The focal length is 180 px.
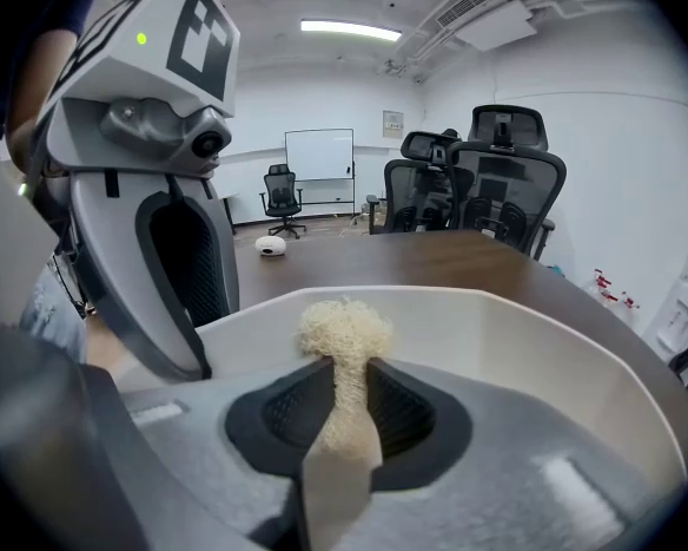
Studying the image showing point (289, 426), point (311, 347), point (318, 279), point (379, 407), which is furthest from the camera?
point (318, 279)

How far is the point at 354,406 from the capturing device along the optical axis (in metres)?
0.104

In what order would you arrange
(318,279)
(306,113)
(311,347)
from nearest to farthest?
(311,347)
(318,279)
(306,113)

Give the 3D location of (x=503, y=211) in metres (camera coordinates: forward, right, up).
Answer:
(0.634, 0.742, 0.291)

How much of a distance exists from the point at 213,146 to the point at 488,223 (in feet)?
3.319

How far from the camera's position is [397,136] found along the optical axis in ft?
10.042

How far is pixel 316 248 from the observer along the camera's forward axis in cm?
42.1

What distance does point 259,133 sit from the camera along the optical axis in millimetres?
2500

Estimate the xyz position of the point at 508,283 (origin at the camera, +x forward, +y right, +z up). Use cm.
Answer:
(26.7, 31.1, -1.8)

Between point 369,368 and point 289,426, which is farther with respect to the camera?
point 369,368

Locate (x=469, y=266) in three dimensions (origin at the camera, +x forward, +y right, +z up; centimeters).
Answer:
(32.9, 26.3, 1.8)

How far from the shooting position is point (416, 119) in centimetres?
292.0

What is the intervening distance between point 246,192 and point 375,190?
2.534 m

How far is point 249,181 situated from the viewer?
278.1 centimetres

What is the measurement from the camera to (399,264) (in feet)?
1.121

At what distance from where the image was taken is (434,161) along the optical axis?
0.772 m

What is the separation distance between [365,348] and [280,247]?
1.103 feet

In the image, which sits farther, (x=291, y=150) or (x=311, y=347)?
(x=291, y=150)

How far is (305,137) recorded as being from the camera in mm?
2624

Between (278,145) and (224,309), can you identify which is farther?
(278,145)

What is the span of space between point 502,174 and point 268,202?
3157mm

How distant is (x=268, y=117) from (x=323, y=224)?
226.1cm

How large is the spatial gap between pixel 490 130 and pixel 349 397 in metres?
0.954
